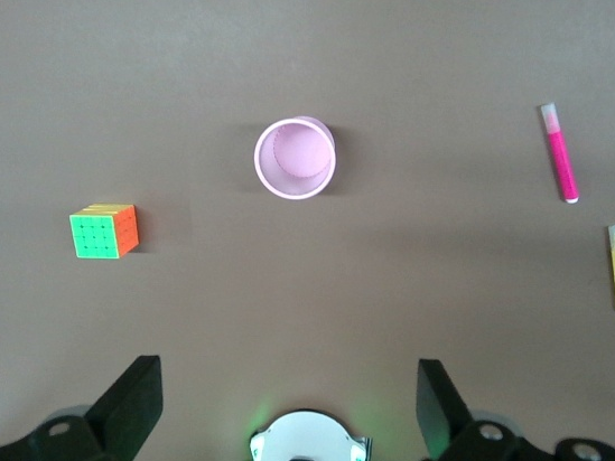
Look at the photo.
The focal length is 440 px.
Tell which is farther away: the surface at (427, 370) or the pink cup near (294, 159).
The pink cup near (294, 159)
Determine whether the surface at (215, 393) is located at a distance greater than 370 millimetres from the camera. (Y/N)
Y
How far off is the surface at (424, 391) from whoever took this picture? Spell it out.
One hundred forty-two millimetres
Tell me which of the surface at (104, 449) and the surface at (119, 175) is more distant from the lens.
The surface at (119, 175)
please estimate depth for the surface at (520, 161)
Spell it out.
Five hundred forty-four millimetres
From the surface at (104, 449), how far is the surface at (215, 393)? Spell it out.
Six hundred twenty-eight millimetres
